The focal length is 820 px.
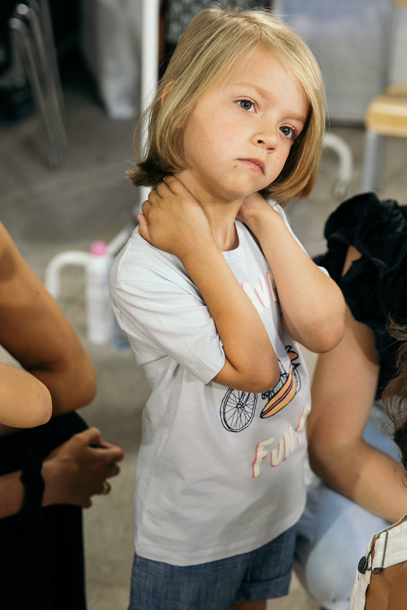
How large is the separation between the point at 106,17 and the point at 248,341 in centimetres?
337

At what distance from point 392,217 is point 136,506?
0.62 metres

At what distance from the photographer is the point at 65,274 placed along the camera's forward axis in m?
2.82

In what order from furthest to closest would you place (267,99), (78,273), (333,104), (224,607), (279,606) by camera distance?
(333,104) > (78,273) > (279,606) > (224,607) > (267,99)

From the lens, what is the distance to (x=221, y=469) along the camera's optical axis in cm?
105

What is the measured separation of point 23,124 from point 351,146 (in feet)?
5.16

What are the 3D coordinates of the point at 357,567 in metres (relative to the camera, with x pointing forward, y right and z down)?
(1.14, 0.22, 0.37)

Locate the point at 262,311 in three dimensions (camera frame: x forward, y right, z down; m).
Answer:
(1.05, 0.08, 0.01)

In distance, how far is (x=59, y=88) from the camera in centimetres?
425

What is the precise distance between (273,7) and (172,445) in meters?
2.26

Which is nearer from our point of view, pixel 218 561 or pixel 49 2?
pixel 218 561

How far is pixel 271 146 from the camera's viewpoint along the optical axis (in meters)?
0.94

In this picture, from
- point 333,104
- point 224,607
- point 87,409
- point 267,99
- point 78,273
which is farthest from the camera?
point 333,104

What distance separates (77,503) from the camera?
1191mm

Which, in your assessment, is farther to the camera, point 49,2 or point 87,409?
point 49,2

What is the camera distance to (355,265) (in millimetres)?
1264

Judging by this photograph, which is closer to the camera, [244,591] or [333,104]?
[244,591]

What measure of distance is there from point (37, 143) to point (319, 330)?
9.72 ft

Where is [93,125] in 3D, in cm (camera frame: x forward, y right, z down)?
(396, -53, -87)

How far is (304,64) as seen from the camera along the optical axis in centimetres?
97

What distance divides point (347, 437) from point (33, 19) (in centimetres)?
259

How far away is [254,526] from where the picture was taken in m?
1.11

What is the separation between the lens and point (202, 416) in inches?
40.4
